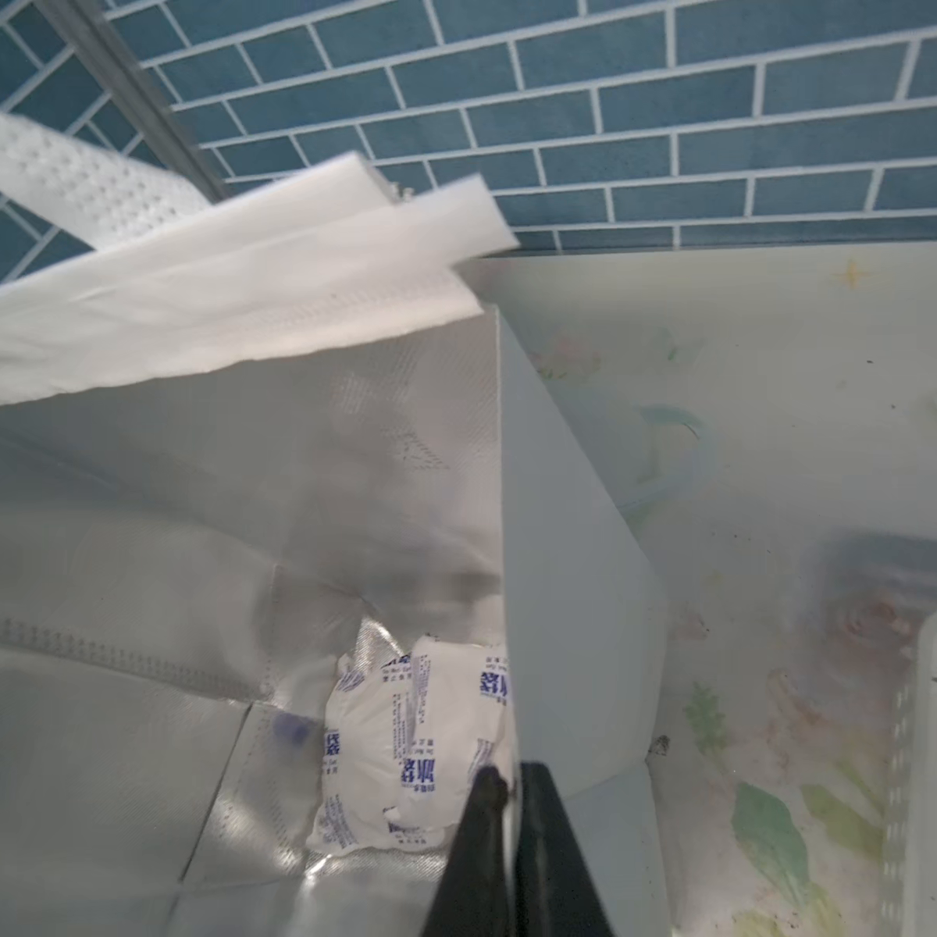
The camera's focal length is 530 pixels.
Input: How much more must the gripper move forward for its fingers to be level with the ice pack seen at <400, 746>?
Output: 16 cm
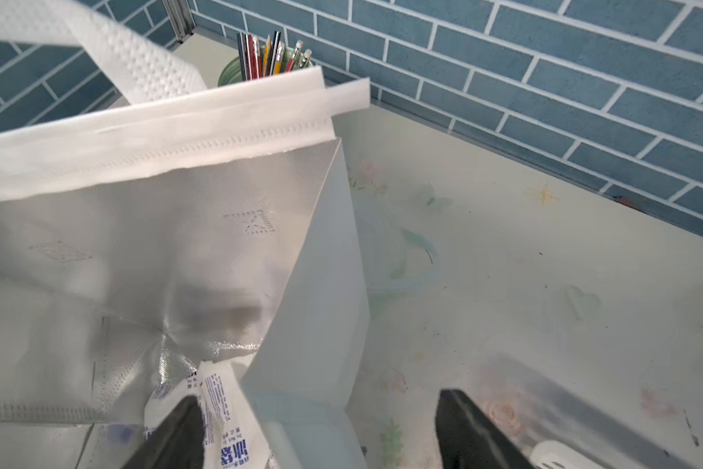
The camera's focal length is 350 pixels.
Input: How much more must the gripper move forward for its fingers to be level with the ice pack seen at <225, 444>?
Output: 12 cm
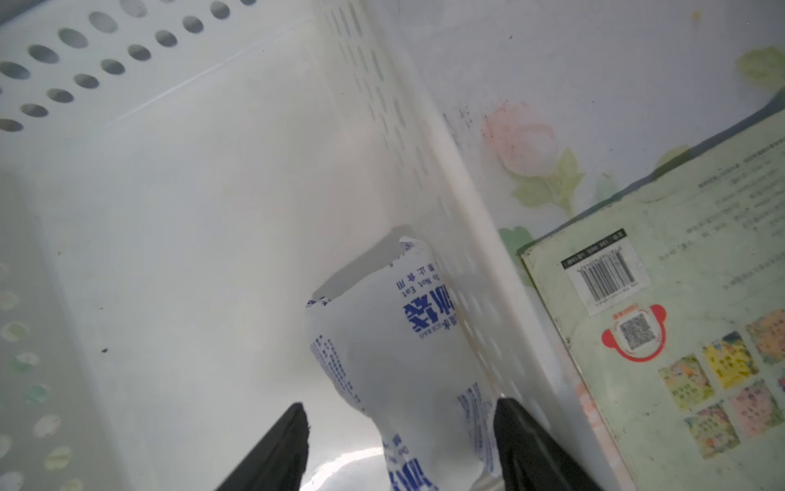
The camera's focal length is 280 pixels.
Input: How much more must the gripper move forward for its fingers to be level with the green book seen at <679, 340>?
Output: 4 cm
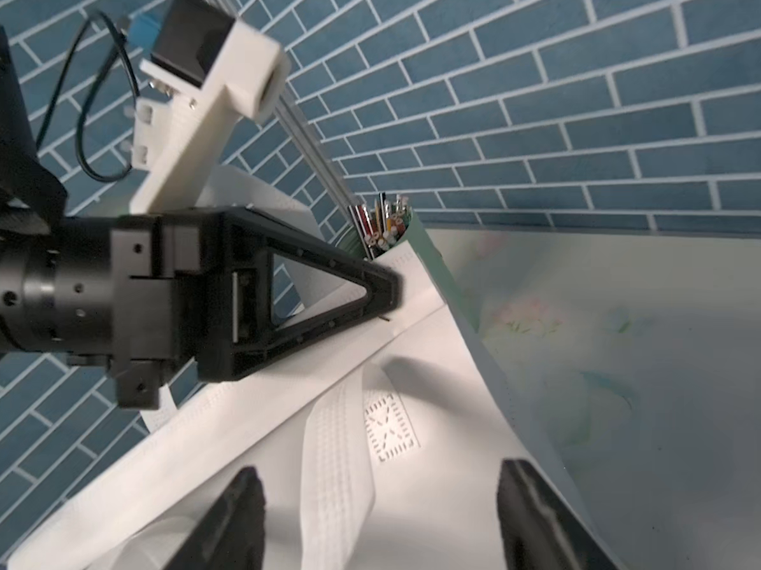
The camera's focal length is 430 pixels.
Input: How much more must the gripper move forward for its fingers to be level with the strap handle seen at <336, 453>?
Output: 5 cm
